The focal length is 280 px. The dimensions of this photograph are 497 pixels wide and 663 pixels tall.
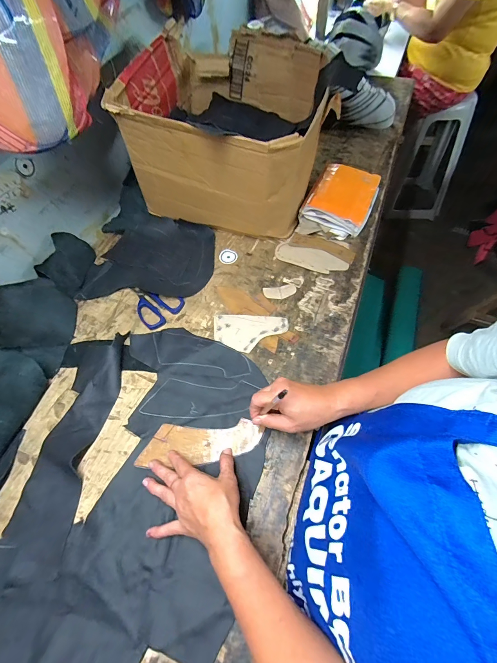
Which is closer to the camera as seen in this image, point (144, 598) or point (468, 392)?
point (468, 392)

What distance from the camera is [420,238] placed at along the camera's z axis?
5.279 ft

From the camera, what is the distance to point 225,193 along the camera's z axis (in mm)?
548

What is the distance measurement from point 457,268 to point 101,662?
73.48 inches

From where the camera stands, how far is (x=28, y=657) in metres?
0.313

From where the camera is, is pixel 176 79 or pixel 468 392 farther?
pixel 176 79

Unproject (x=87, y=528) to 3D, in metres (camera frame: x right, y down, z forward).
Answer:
(-0.213, 0.261, 0.377)

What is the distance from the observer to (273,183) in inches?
19.96

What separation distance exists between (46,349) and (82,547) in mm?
328

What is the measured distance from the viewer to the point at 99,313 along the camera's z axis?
56.9 centimetres

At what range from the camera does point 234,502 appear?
1.091 feet

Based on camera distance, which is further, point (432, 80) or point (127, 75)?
point (432, 80)

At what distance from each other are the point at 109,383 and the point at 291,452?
31.5 cm

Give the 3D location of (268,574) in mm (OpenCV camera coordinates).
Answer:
(20, 243, 286)

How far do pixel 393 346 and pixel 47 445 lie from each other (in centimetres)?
137.9

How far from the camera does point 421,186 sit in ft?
6.034

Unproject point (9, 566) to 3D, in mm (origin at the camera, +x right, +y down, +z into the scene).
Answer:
(-304, 299, 362)

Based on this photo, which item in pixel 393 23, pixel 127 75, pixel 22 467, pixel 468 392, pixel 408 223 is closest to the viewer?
pixel 468 392

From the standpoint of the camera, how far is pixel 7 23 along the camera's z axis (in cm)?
33.0

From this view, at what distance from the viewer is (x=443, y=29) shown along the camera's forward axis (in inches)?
41.36

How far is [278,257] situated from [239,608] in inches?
21.76

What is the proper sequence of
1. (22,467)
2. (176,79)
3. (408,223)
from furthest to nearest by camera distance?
(408,223), (176,79), (22,467)

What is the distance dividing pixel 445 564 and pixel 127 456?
394mm
